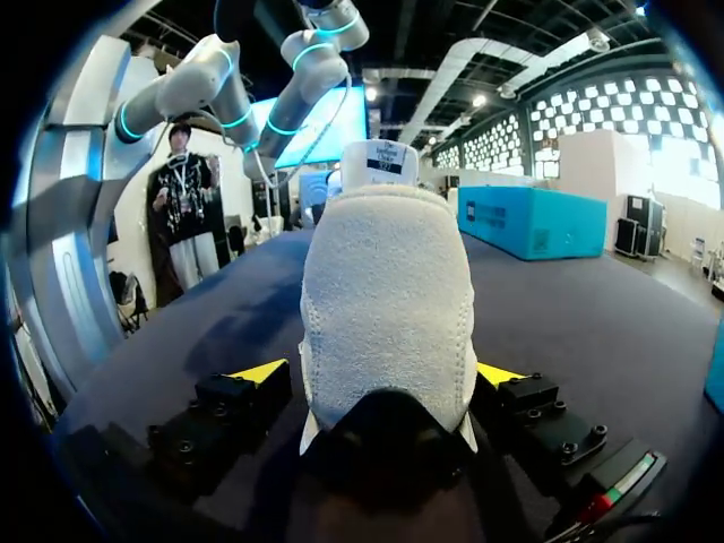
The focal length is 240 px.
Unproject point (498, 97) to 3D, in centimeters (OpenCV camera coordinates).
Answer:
(317.4, -474.1, 431.8)

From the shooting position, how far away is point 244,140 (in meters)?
0.518

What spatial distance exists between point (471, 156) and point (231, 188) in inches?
265.96

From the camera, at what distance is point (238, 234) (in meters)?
3.008

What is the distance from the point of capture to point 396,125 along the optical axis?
20.454 ft

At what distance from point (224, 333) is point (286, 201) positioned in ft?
15.349

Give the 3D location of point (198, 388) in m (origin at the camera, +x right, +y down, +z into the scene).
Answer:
(-0.065, 0.040, 0.061)

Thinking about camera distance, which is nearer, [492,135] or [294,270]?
[294,270]

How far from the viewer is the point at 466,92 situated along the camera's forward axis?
14.622ft

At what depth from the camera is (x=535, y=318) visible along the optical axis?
212mm

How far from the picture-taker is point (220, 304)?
0.284 metres

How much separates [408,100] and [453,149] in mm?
2173

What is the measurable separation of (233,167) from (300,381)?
4.244 m

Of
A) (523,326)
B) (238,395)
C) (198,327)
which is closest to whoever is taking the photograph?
(238,395)

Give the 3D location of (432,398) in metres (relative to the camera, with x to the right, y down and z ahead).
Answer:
(0.017, 0.037, 0.065)

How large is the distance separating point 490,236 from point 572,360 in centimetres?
42.4

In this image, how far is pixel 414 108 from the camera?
5484 mm

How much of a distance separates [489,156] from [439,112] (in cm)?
199.5

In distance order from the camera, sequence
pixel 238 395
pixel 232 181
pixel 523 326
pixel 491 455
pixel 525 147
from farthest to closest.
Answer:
pixel 525 147 → pixel 232 181 → pixel 523 326 → pixel 491 455 → pixel 238 395

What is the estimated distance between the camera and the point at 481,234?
56.2 centimetres

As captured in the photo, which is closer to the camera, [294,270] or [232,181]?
[294,270]

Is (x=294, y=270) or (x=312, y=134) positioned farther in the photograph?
(x=312, y=134)

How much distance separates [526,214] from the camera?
1.217ft
